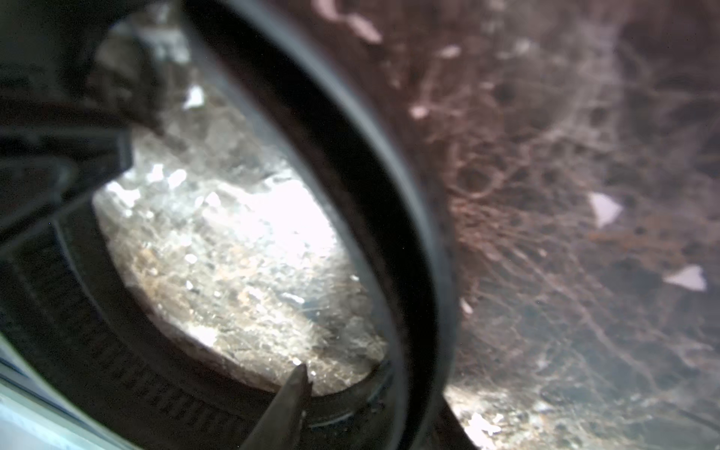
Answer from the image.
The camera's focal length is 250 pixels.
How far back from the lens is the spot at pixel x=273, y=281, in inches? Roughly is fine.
roughly 3 inches
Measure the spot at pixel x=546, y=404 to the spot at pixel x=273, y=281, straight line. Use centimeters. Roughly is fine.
roughly 10 centimeters
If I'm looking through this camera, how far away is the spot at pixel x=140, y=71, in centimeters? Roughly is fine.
roughly 7 centimeters
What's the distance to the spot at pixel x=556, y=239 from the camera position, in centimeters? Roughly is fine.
roughly 6 centimeters
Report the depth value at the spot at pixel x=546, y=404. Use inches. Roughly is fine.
roughly 3 inches
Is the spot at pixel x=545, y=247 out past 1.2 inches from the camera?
yep
